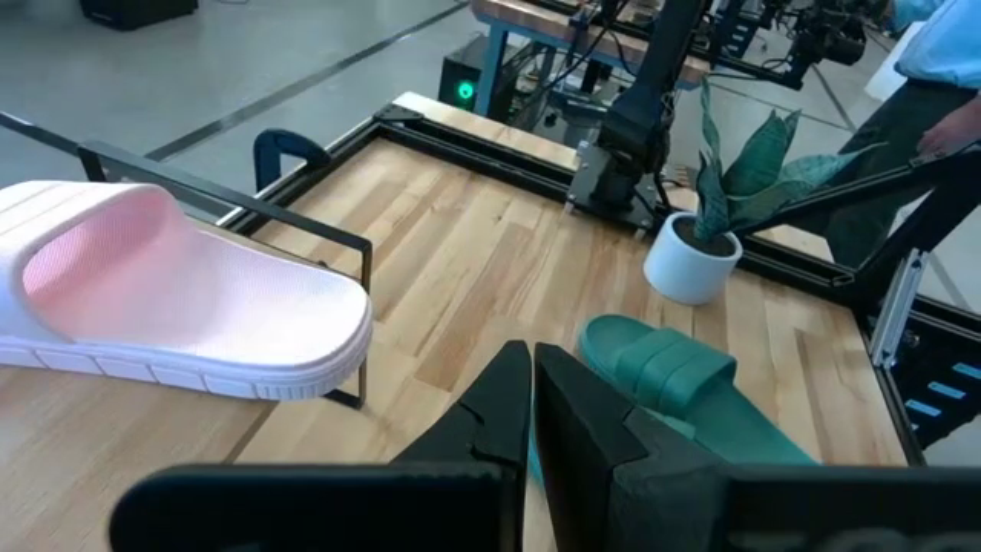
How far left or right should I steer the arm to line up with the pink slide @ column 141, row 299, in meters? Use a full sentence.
Relative to the jaws, the side-to-side position of the pink slide @ column 141, row 299 is 0.186 m to the left.
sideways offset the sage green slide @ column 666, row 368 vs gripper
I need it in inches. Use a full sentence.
Measured left/right from the fingertips, the sage green slide @ column 666, row 368 sits 5.8 in to the right.
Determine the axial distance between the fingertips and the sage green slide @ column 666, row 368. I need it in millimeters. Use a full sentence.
Measured along the approach axis, the fingertips are short of the sage green slide @ column 666, row 368 by 304 mm.
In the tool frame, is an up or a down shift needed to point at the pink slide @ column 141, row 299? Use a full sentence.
In the gripper frame, pointing straight at the pink slide @ column 141, row 299 requires the gripper to move down.
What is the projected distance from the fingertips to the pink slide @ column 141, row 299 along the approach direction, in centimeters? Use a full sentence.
The approach depth from the fingertips to the pink slide @ column 141, row 299 is about 13.0 cm.
